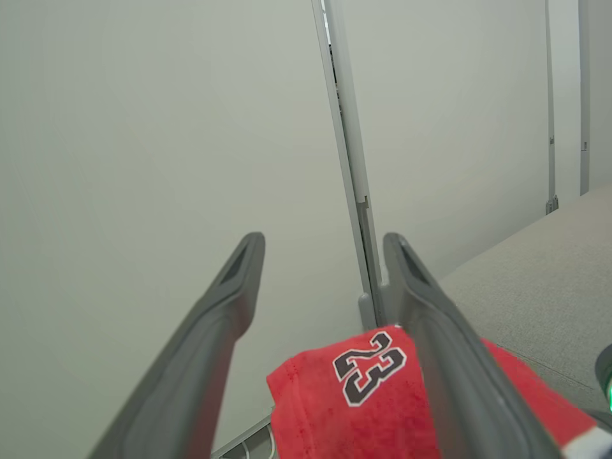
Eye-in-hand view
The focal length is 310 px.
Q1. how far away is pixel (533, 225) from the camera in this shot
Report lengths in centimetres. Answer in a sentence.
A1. Along the camera's viewing axis, pixel (533, 225) is 75.8 centimetres out.

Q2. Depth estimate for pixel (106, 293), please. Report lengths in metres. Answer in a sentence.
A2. The depth of pixel (106, 293) is 0.564 metres.

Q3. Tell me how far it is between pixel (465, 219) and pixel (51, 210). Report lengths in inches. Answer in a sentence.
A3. From pixel (465, 219) to pixel (51, 210) it is 42.8 inches.

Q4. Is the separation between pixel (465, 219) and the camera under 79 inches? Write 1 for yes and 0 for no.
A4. 1

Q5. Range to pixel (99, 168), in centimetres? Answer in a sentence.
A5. The camera is separated from pixel (99, 168) by 52.9 centimetres.

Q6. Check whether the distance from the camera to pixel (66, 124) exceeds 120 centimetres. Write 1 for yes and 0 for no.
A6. 0

